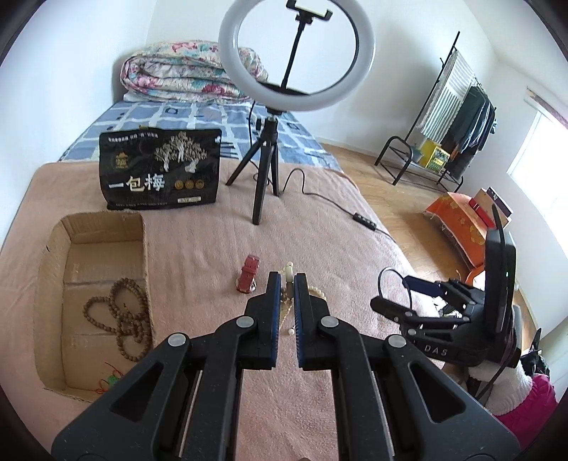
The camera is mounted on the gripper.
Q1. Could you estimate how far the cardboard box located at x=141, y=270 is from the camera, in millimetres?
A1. 274

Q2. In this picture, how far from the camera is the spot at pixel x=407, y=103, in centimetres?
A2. 175.2

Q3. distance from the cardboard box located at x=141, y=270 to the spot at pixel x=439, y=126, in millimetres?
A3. 2341

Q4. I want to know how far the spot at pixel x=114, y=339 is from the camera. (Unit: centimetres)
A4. 18.8

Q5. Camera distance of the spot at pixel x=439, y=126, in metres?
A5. 1.555

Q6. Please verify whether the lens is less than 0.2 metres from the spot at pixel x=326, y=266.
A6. Nope

